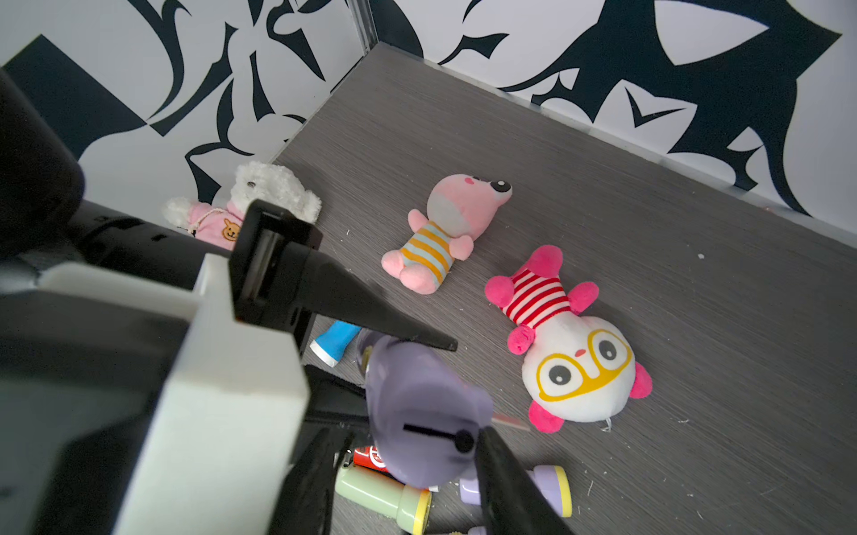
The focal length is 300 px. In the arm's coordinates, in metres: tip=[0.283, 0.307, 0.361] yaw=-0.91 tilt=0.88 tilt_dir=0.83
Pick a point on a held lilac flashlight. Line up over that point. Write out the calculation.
Held lilac flashlight: pixel (417, 407)
Where the gripper would land: (414, 440)
Offset right in the picture ≈ 0.001 m
Offset up in the picture ≈ 0.009 m
Picture right, in the arm's axes = (cos(yaw), sin(yaw)) = (cos(-0.91), sin(-0.91)) = (0.614, -0.790)
Picture up, in the arm's axes = (-sin(yaw), cos(yaw)) = (0.790, 0.614)
Move = offset right × picture right + offset up × picture up = 0.001 × (0.614, -0.790) + 0.009 × (0.790, 0.614) = (0.008, 0.005) m
Goal = tip + move = (0.283, 0.307) + (0.008, 0.005) = (0.291, 0.312) m
Length of the move = √(0.008² + 0.005²) = 0.009 m
Already lined up (within 0.02 m)? 0.009 < 0.02, so yes
